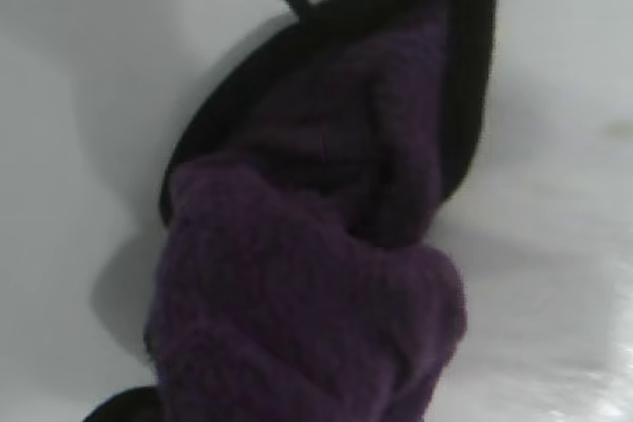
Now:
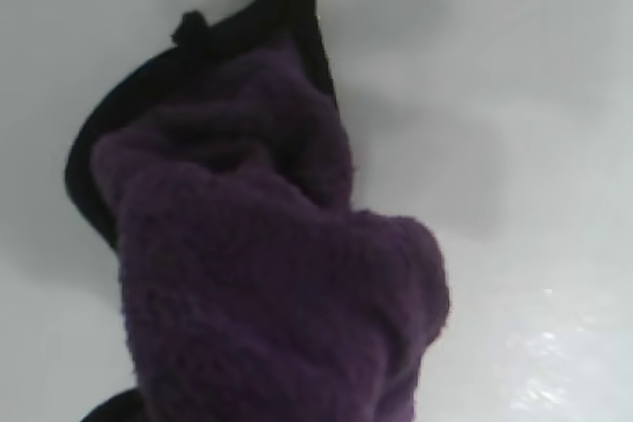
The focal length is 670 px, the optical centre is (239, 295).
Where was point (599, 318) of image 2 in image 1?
out of view
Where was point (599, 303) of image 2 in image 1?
out of view
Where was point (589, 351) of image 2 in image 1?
out of view
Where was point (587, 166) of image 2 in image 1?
out of view
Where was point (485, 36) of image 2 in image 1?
out of view
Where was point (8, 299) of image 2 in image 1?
[49, 407]
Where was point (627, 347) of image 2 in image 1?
out of view
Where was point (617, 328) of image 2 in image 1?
out of view
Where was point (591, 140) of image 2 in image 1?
out of view
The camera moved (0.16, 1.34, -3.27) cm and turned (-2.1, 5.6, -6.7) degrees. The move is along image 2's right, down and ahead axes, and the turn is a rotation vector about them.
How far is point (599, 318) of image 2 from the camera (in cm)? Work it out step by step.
In image 1: out of view, so can't triangulate
Estimated depth ≈ 16.1 cm
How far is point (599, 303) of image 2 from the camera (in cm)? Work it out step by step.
In image 1: out of view, so can't triangulate
Estimated depth ≈ 16.0 cm
